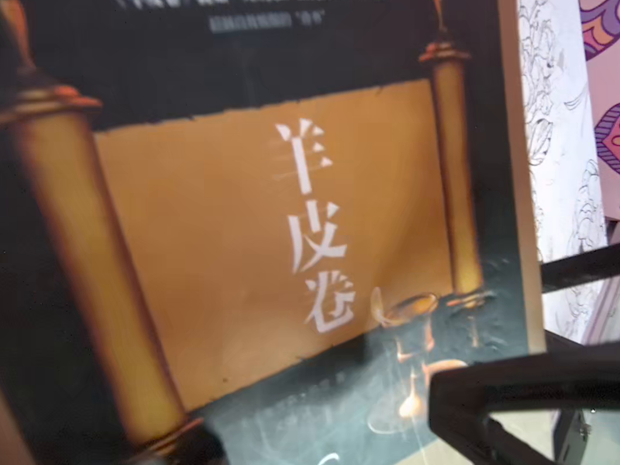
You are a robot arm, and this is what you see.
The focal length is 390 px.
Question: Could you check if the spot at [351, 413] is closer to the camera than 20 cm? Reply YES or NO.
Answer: YES

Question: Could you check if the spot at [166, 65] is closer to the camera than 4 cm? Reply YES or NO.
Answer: NO

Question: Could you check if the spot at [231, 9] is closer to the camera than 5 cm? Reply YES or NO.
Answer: NO

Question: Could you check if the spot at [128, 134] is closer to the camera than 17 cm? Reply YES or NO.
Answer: YES

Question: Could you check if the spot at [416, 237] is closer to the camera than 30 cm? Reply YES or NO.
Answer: YES

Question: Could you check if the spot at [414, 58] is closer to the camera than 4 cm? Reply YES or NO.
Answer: NO

